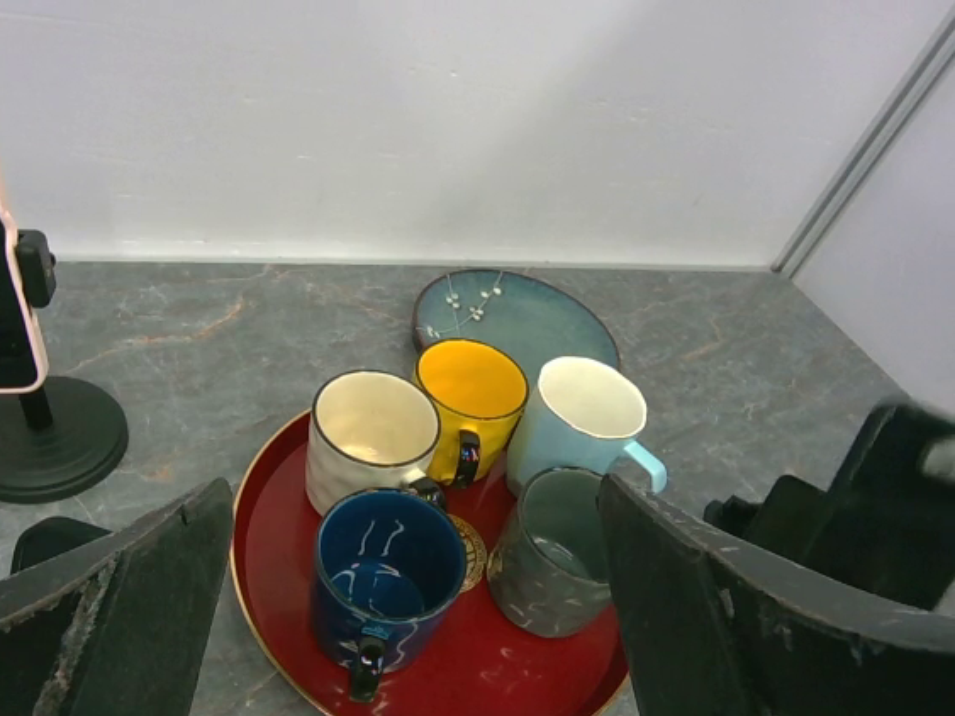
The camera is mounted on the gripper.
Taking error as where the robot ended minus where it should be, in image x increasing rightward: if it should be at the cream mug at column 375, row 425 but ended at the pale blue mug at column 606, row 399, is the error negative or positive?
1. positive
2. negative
1
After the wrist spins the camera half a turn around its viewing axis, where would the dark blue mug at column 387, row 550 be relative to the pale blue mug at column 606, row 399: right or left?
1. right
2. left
1
